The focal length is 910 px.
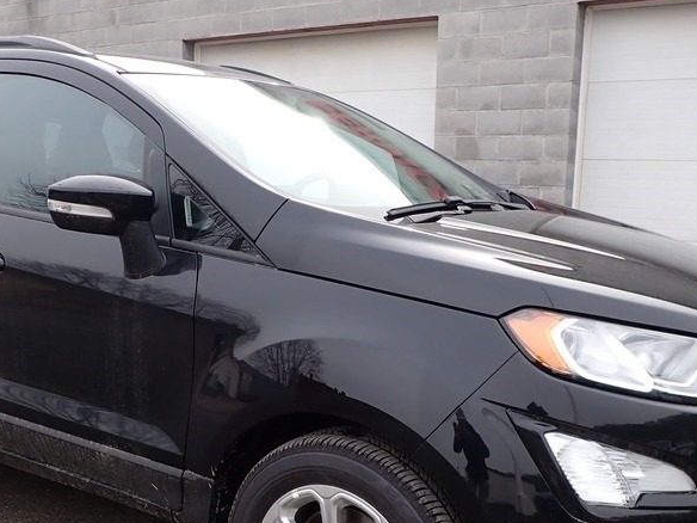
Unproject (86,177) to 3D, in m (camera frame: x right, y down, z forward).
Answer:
(-0.74, -0.24, 2.56)

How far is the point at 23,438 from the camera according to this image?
2.91m

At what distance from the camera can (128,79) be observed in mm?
2901

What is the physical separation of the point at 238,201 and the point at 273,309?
353mm

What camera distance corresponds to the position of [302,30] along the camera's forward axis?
9.88 meters

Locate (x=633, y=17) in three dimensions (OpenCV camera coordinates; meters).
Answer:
(2.41, -2.07, 8.17)

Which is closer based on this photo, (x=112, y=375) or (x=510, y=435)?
(x=510, y=435)

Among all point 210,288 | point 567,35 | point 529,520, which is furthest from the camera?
point 567,35

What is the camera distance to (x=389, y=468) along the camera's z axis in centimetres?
221

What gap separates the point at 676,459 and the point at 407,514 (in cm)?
62

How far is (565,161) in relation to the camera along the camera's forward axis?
8.39m

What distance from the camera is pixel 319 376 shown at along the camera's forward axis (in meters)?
2.29

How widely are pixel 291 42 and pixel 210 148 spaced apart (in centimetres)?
775

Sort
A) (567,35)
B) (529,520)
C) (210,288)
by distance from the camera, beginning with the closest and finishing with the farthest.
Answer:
1. (529,520)
2. (210,288)
3. (567,35)

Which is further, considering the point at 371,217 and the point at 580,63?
the point at 580,63

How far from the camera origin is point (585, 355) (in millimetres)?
2118

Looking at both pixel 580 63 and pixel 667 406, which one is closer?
pixel 667 406

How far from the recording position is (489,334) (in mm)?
2155

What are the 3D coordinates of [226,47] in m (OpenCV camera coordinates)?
(-1.41, -2.45, 10.65)

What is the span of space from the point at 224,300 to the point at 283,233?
24 cm

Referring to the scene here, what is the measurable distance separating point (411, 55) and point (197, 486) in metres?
7.42

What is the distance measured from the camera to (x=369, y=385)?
223cm

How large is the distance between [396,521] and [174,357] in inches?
31.6
